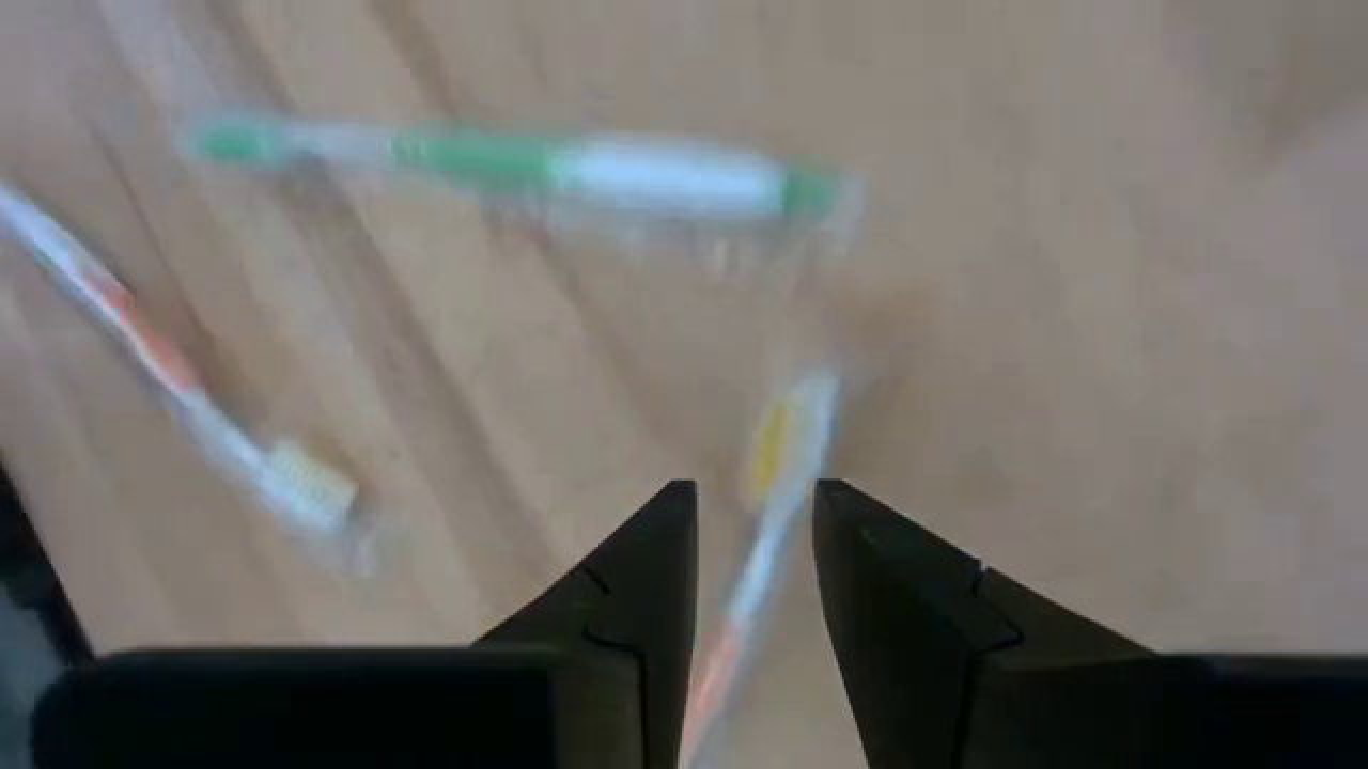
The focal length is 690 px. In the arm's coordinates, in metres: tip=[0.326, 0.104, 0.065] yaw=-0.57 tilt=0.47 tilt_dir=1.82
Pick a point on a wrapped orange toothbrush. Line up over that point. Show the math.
Wrapped orange toothbrush: at (762, 532)
Spot straight below the gripper: (823, 451)
Gap right in the image: about -0.016 m
Gap up in the image: about -0.022 m
Image right, in the arm's axes = (cos(yaw), sin(yaw)) = (cos(-0.57), sin(-0.57)) = (0.842, -0.540)
Image up, in the arm's axes = (-sin(yaw), cos(yaw)) = (0.540, 0.842)
Move = gap right * image right + gap up * image up = -0.016 * (0.842, -0.540) + (-0.022) * (0.540, 0.842) = (-0.025, -0.010) m
New position = tip + move = (0.326, 0.104) + (-0.025, -0.010) = (0.301, 0.094) m
Distance to move = sqrt((-0.025)^2 + (-0.010)^2) = 0.027 m
Lined up already (within 0.02 m)? 0.027 >= 0.02, so no
